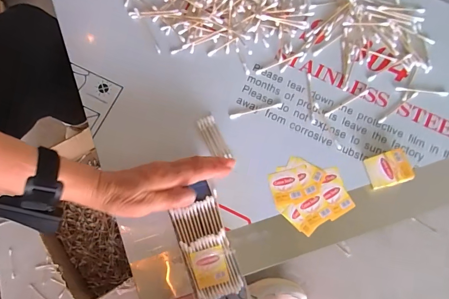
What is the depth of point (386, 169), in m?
0.413
